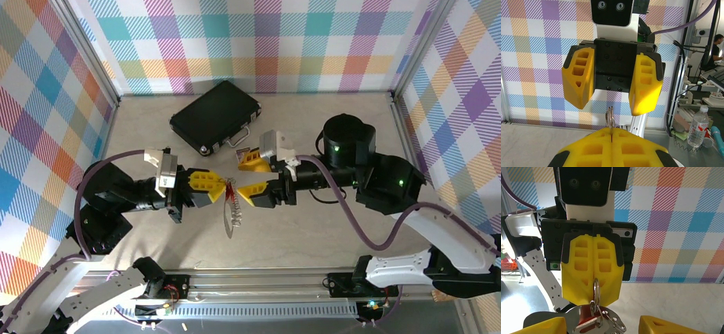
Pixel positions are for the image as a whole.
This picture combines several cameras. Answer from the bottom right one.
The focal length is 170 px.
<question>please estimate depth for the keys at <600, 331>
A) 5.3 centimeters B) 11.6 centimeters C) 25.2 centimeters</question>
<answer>B</answer>
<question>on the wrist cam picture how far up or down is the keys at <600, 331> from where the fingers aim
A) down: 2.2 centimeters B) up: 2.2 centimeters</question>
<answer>A</answer>
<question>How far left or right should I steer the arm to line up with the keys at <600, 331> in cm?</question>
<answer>Left: 0.1 centimeters</answer>
